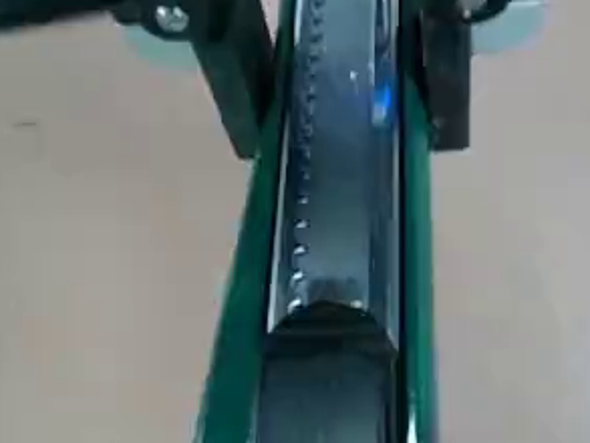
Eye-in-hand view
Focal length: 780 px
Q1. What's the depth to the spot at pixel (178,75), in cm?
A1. about 54.4 cm

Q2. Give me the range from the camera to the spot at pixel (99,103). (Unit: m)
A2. about 0.551 m

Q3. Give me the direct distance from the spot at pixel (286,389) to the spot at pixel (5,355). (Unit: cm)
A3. about 49.5 cm

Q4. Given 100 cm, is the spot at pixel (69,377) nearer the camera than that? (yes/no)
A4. yes

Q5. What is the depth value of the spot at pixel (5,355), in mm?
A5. about 570 mm

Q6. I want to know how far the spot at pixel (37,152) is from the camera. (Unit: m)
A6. about 0.558 m

